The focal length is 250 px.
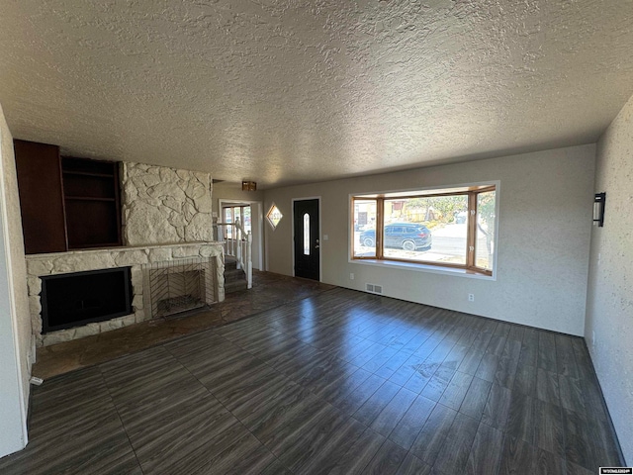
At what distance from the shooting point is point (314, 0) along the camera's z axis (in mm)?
1017

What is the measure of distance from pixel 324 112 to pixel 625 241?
2456mm

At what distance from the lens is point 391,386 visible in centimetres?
241

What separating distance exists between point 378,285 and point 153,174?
15.1ft

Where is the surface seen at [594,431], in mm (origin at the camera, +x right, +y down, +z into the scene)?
(2061, 1438, 1869)

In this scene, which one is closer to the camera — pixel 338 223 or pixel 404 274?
pixel 404 274

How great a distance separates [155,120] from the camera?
228 centimetres

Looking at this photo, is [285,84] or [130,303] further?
[130,303]

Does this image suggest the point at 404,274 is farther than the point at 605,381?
Yes

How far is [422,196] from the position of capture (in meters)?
4.99

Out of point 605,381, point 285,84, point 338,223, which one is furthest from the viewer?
point 338,223

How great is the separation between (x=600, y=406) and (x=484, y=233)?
2.64 meters

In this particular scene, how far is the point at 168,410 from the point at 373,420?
1689mm

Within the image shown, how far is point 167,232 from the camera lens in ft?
14.7

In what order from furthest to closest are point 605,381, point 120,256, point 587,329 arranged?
point 120,256
point 587,329
point 605,381

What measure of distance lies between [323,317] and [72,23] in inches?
156

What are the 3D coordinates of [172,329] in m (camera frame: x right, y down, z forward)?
(-2.09, 1.33, 3.67)

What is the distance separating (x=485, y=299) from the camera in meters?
3.97

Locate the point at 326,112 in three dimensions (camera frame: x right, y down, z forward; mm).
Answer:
(86, -1039, 2098)

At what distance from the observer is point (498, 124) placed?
2420mm

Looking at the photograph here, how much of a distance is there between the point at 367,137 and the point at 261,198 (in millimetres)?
5247

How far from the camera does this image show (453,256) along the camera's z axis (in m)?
4.75

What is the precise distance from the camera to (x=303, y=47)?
130cm
